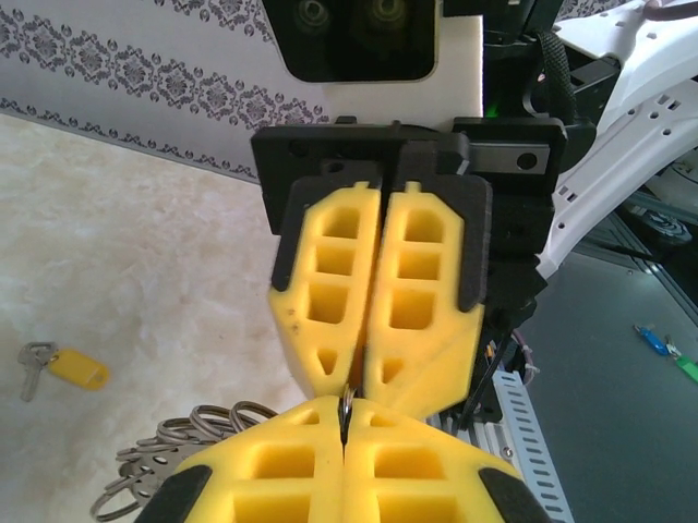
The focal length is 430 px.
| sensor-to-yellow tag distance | 13 in |
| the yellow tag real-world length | 2 in |
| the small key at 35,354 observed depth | 14 in |
